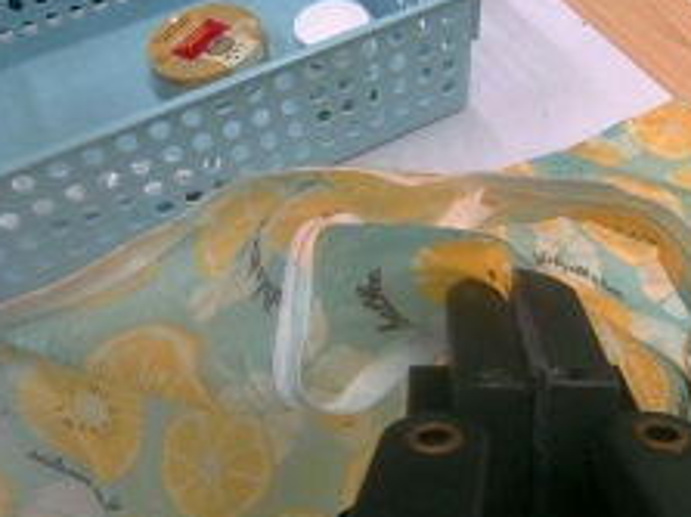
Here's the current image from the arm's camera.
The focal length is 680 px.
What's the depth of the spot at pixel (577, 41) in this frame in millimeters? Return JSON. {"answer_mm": 415}
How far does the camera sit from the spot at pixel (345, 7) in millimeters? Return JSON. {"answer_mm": 376}
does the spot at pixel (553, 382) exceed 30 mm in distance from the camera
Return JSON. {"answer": true}
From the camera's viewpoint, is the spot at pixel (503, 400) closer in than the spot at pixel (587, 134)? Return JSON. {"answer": true}
